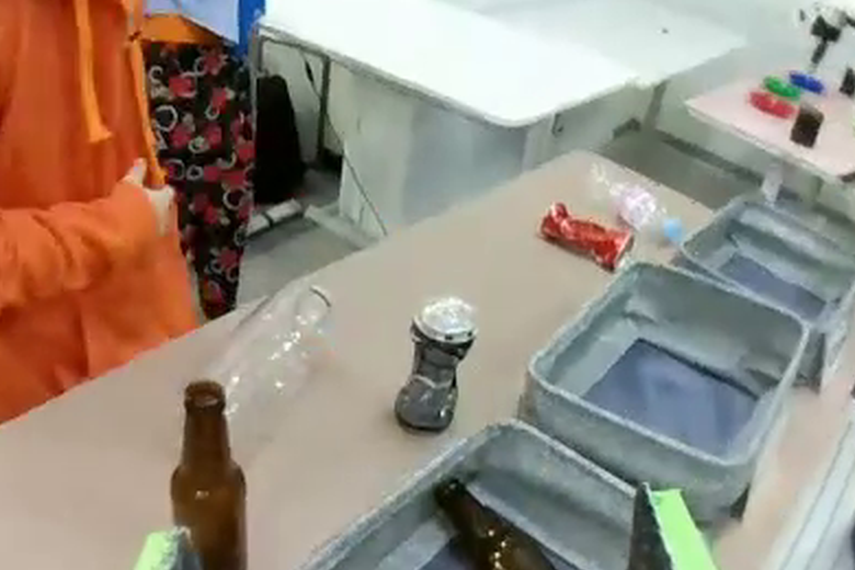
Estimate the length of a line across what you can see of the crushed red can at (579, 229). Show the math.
True span ≈ 12.3 cm
Edge pixels: (546, 212), (626, 253)
Apparent span = √((626 − 546)² + (253 − 212)²) = 90 px
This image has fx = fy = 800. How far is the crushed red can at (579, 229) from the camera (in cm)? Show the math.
Distance = focal length × true span / apparent span = 800 × 12.3 / 90 = 109.3 cm
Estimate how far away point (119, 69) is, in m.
0.754
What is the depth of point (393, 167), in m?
2.470
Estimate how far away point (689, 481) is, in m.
0.631
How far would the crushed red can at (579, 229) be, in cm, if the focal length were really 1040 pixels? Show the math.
Distance = focal length × true span / apparent span = 1040 × 12.3 / 90 = 142.1 cm
